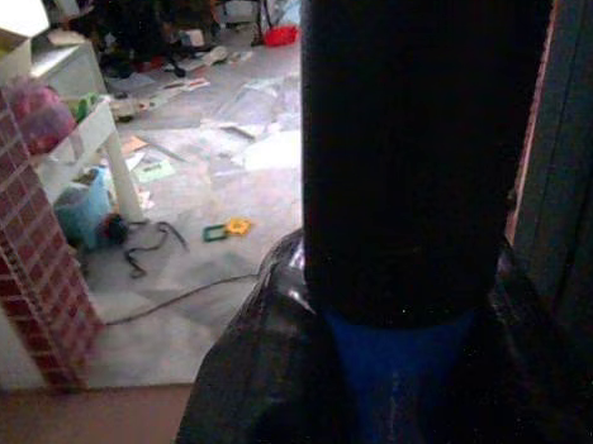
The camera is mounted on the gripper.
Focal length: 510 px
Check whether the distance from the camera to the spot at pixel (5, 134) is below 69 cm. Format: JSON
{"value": false}

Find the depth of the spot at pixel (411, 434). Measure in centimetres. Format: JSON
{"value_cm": 7.3}

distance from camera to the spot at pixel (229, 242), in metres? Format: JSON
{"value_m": 1.450}

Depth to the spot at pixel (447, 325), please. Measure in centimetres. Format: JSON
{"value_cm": 6.3}

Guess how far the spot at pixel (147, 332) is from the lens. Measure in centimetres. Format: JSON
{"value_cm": 119.9}

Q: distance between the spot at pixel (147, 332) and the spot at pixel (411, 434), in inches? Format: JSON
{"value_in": 47.2}

